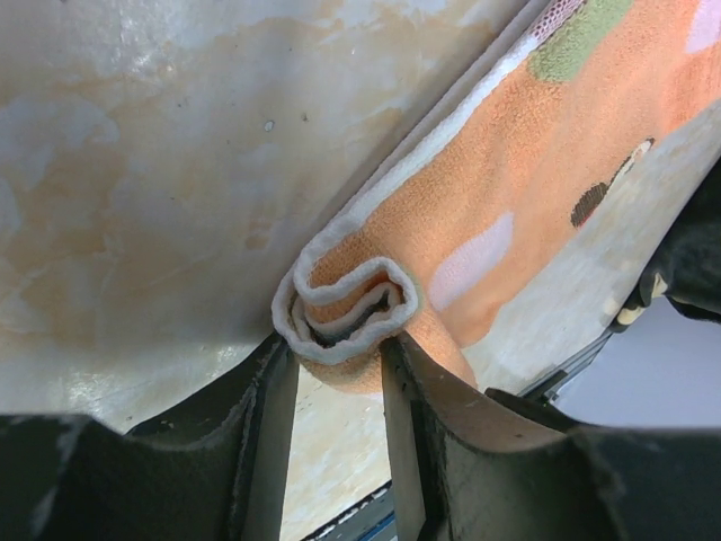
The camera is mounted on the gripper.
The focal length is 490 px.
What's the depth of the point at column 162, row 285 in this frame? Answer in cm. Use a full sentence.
Seen from the camera, the point at column 162, row 285 lies at a depth of 10.5 centimeters.
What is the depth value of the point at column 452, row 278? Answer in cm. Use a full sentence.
Relative to the camera, the point at column 452, row 278 sits at a depth of 17.7 centimeters.
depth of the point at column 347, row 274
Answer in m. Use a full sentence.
Measured from the camera, the point at column 347, row 274 is 0.133 meters away.
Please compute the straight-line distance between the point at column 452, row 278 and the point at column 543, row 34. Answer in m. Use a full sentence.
A straight line from the point at column 452, row 278 to the point at column 543, row 34 would be 0.082 meters long.
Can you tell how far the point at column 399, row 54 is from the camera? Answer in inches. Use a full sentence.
Along the camera's viewing axis, the point at column 399, row 54 is 4.6 inches out.
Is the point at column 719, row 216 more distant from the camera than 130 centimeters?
No.
